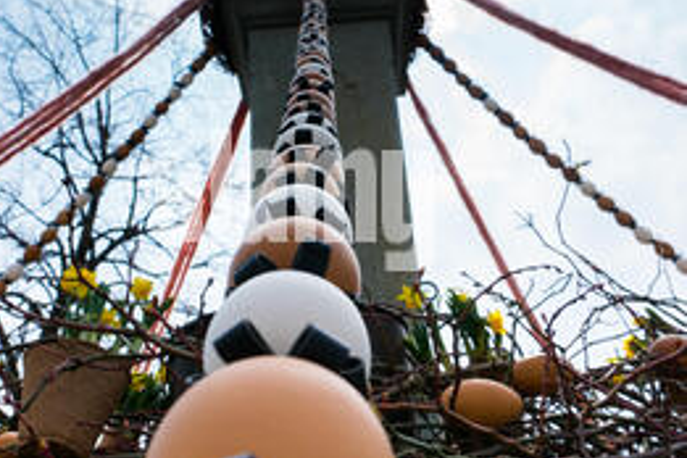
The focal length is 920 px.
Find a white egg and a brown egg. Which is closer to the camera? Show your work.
White egg: at (288, 322), depth ≈ 22.7 cm
Brown egg: at (277, 438), depth ≈ 16.4 cm
Comparison: 16.4 < 22.7
Answer: brown egg
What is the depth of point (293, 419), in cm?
16.7
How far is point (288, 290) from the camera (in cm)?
23.6
